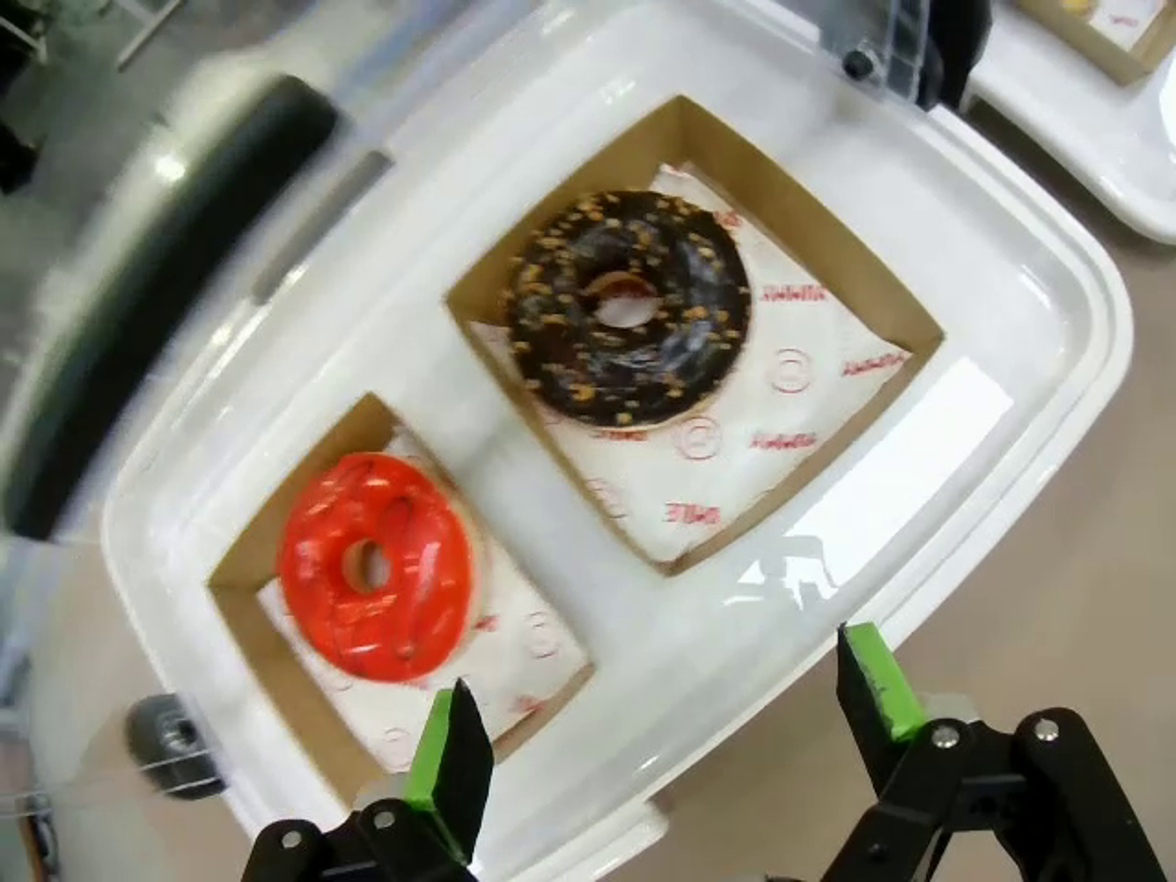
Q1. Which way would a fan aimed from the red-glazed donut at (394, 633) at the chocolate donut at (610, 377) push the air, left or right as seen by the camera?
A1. right

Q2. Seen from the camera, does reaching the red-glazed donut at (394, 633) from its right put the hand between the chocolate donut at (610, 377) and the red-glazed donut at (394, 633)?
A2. yes

